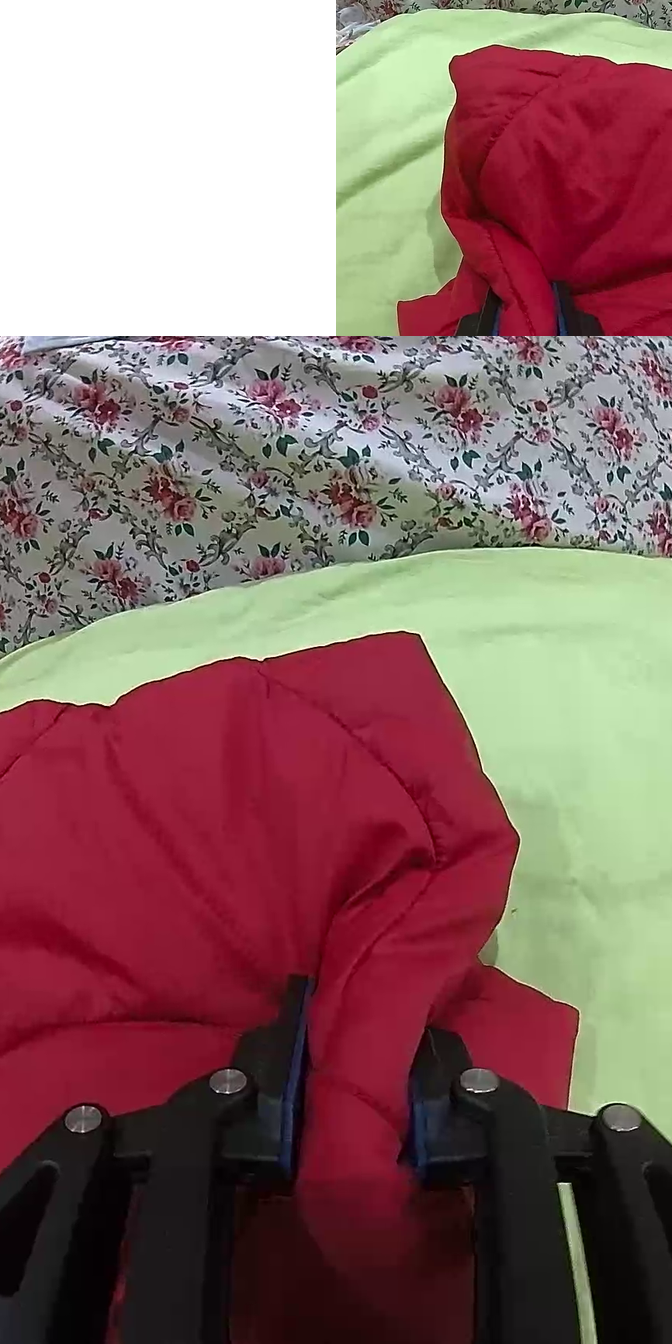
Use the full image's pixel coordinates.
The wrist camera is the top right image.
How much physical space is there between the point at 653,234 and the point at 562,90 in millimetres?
56

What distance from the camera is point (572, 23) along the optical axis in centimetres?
31.0

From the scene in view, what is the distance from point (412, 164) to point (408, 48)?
156mm

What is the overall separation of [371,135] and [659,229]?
9.31 inches

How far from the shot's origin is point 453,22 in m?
0.32

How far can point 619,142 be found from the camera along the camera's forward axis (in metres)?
0.09

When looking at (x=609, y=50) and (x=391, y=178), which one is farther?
(x=609, y=50)

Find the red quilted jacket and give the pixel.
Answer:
(664, 211)

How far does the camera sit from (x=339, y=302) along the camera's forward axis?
0.16 metres

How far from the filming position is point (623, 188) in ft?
0.29

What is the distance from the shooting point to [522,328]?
0.08m

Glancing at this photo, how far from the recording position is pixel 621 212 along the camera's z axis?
0.09 metres

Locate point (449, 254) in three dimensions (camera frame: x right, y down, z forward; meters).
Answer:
(-0.035, 0.054, 0.184)

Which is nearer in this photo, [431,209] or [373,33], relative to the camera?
[431,209]

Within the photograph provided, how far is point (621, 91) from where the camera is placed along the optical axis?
3.87 inches

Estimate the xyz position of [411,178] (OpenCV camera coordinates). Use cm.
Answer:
(-7.2, 0.7, 22.5)

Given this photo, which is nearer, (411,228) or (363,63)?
(411,228)

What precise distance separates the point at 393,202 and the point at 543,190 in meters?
0.15
